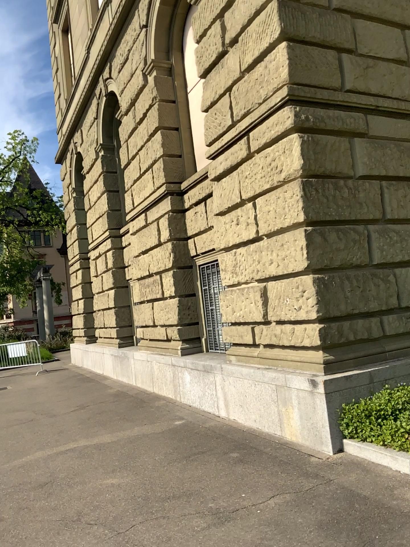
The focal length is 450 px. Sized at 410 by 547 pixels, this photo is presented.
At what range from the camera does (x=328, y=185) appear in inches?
193

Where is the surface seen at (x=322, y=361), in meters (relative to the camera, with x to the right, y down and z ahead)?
(1.22, 0.97, 4.68)

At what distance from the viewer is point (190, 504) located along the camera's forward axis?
360 cm

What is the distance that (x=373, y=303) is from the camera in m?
4.82

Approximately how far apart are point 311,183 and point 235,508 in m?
3.19

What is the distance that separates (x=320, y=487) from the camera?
11.9 feet

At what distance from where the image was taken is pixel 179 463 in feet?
14.5

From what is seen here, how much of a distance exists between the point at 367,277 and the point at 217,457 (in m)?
2.43

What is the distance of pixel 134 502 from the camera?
371 cm

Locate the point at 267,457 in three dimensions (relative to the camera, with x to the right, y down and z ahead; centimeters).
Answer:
(61, 184, 440)

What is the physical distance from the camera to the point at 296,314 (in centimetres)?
474

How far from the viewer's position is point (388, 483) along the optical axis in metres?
3.61

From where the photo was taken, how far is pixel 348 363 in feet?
15.3

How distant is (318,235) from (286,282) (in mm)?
602

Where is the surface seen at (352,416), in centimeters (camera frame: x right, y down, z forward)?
(142, 143, 434)
